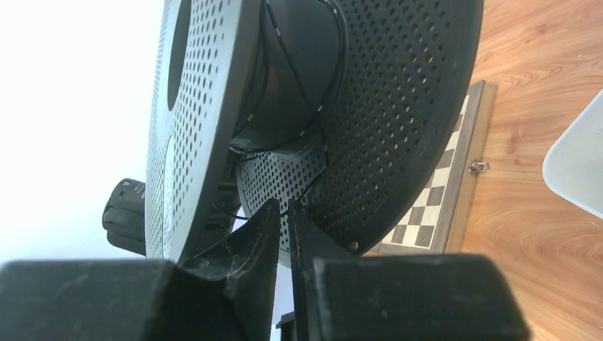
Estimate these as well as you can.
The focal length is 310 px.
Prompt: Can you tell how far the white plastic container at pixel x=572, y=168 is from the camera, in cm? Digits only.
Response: 24.6

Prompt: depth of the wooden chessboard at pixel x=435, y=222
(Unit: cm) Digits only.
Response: 42.3

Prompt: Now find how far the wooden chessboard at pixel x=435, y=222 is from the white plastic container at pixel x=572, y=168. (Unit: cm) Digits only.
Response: 19.5

